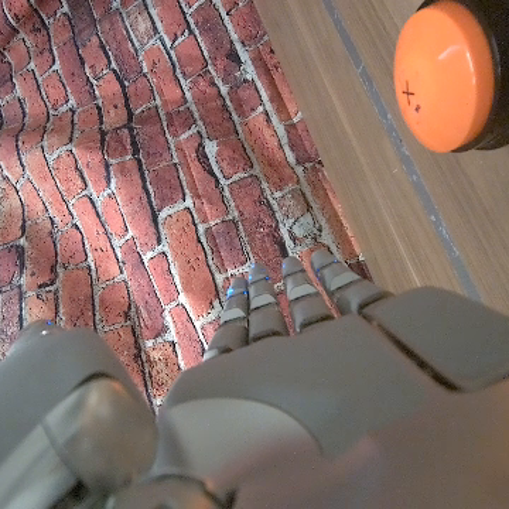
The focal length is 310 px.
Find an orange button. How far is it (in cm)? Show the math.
Location: (441, 62)
Edges: (395, 76), (494, 76)
Apparent span = 494 - 395 = 99 px
Physical span ≈ 5.2 cm
Distance from the camera = focal length · physical span / apparent span = 310 · 5.2 / 99 = 16.3 cm
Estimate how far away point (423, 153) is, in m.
0.27
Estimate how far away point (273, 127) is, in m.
0.62
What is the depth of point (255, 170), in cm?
59.3
